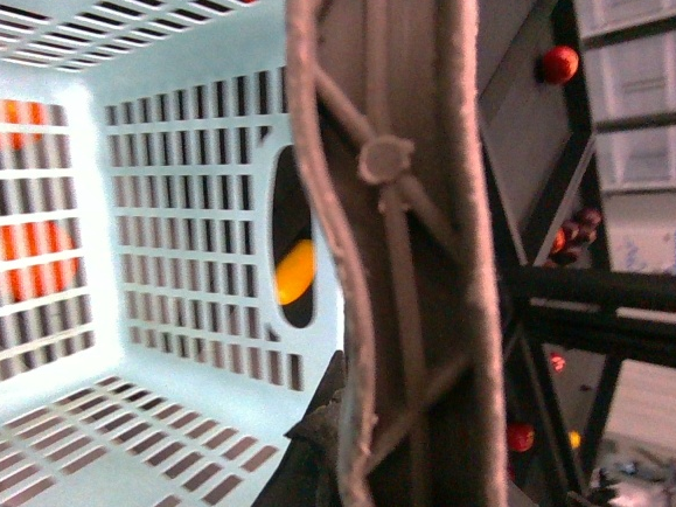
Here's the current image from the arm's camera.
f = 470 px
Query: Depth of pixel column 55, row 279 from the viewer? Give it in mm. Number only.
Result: 305
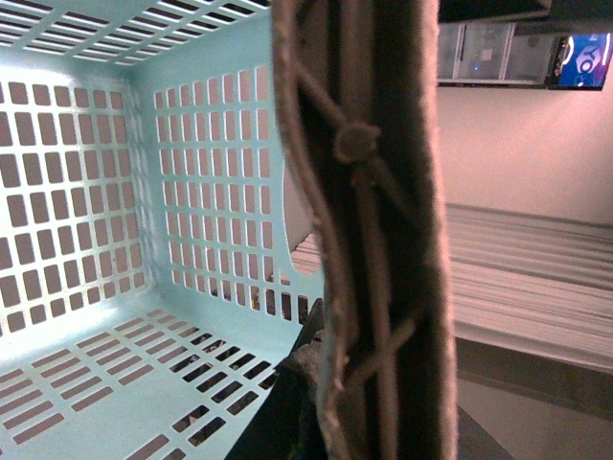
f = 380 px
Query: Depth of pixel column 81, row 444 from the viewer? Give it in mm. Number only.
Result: 222
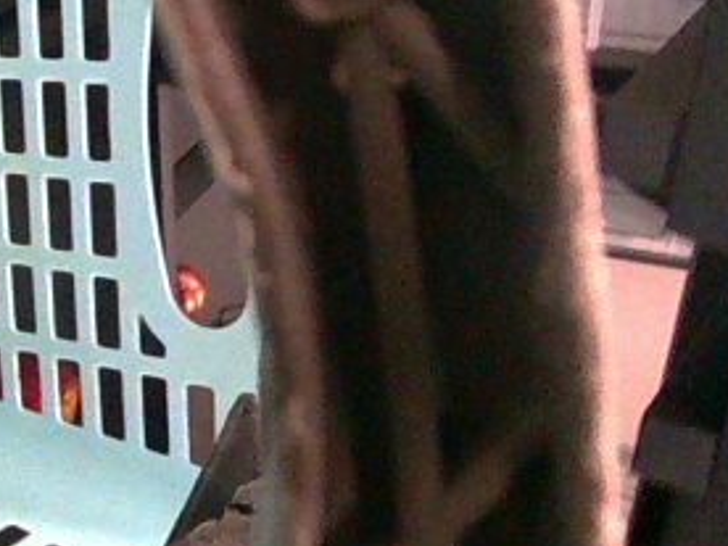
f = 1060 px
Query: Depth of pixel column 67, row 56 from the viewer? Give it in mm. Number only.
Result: 275
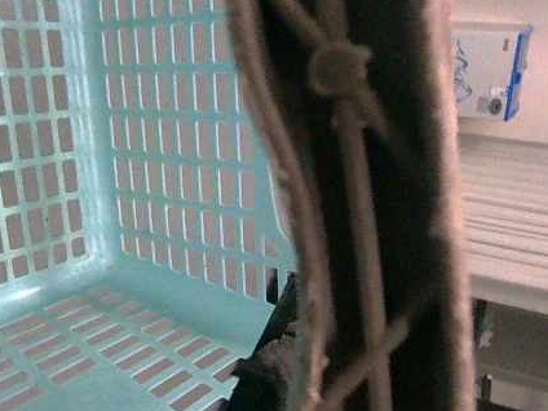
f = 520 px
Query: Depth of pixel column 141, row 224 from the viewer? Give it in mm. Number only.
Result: 342
